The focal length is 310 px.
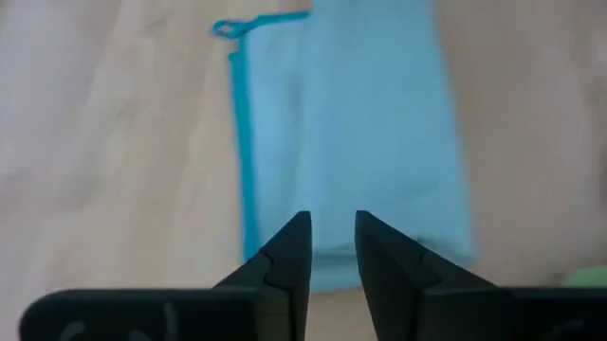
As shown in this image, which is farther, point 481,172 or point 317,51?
point 317,51

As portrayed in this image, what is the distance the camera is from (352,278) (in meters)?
0.158

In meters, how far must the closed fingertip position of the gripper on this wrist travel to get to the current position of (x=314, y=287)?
0.065

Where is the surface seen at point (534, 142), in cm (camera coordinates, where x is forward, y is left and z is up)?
(16.4, -12.3, 1.6)

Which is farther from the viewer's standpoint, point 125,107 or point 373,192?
point 125,107

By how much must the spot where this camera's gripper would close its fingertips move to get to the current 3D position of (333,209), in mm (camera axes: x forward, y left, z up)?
(61, -5, -1)

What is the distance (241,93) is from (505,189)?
0.167 m

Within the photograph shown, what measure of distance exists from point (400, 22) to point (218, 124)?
0.452 feet

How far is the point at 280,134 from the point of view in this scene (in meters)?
0.190

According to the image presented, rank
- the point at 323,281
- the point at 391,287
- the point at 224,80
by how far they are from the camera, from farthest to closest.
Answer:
the point at 224,80 → the point at 323,281 → the point at 391,287

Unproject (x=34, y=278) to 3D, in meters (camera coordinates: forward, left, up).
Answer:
(0.189, 0.169, -0.065)

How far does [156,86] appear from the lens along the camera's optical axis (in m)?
0.220

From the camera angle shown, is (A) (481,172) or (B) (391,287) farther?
(A) (481,172)

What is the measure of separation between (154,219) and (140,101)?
3.49 inches

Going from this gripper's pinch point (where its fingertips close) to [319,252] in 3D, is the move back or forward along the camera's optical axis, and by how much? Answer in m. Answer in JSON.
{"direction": "forward", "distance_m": 0.055}

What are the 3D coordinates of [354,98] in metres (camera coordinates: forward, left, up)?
(0.190, -0.030, 0.046)

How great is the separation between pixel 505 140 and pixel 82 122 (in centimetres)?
27.8

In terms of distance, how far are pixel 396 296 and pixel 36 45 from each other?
33.8 cm

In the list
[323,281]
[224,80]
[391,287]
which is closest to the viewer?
[391,287]

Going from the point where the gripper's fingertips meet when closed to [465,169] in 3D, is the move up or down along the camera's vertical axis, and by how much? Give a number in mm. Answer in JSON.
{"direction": "up", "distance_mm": 21}

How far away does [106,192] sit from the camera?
0.654 ft

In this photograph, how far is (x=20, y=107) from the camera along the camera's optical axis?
0.237 m

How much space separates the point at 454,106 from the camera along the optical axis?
0.177 meters

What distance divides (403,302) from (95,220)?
0.202m

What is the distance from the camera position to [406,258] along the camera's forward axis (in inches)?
2.75

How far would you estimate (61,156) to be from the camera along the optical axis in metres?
0.215

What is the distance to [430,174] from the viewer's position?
0.550 ft
